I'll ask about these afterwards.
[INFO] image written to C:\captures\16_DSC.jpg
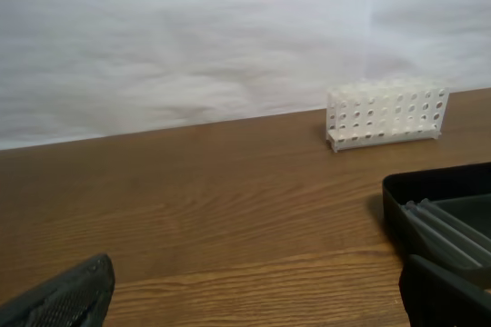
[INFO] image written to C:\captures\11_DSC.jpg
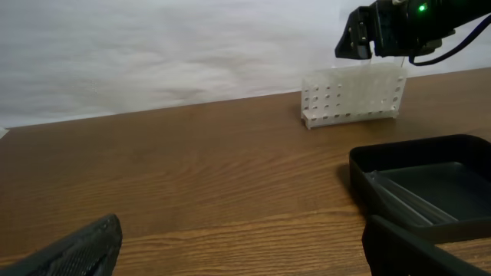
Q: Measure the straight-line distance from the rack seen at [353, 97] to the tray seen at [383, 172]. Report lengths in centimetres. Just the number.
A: 16.5
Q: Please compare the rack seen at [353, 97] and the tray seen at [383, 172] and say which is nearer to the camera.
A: tray
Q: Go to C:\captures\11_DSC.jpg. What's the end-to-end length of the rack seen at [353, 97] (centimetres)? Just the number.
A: 18.8
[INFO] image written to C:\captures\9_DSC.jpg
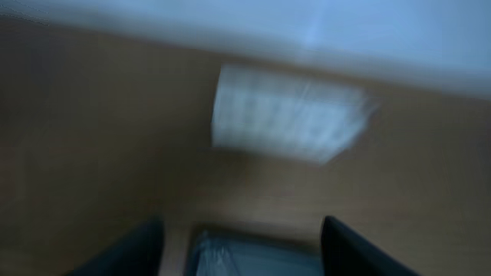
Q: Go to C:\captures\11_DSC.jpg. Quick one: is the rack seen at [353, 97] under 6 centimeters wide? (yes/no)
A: No
